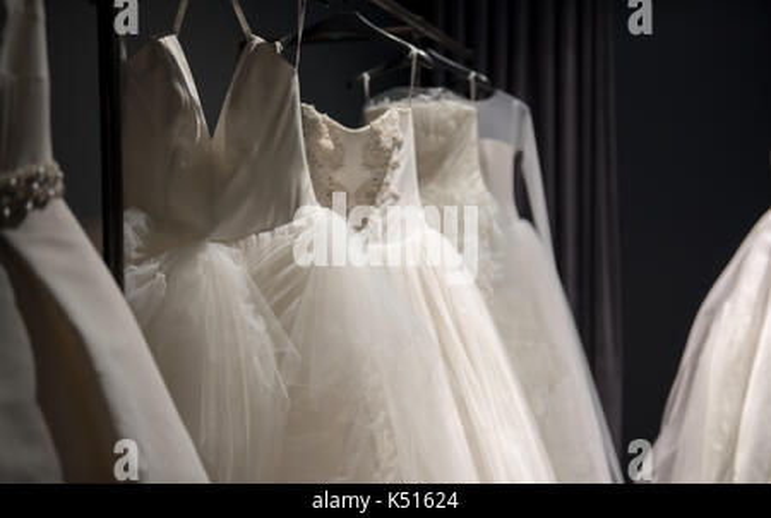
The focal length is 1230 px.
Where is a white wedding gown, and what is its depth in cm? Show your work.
Location: (199, 258)
Opposite edges: (175, 35), (237, 481)
Size in the image = sqrt((237 - 175)**2 + (481 - 35)**2) = 450 px
True size ~ 92.6 cm
Distance = focal length * true size / size in the image = 1230 * 92.6 / 450 = 253.1 cm
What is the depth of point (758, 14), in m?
3.507
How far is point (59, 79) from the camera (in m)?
2.584
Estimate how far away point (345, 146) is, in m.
3.245
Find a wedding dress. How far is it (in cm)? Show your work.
Location: (427, 283)
Opposite edges: (307, 105), (533, 479)
Size in the image = sqrt((533 - 307)**2 + (479 - 105)**2) = 437 px
True size ~ 111.3 cm
Distance = focal length * true size / size in the image = 1230 * 111.3 / 437 = 313.3 cm
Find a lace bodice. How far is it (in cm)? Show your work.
Location: (362, 160)
Opposite edges: (305, 143), (415, 175)
Size in the image = sqrt((415 - 305)**2 + (175 - 143)**2) = 115 px
True size ~ 30.3 cm
Distance = focal length * true size / size in the image = 1230 * 30.3 / 115 = 324.1 cm
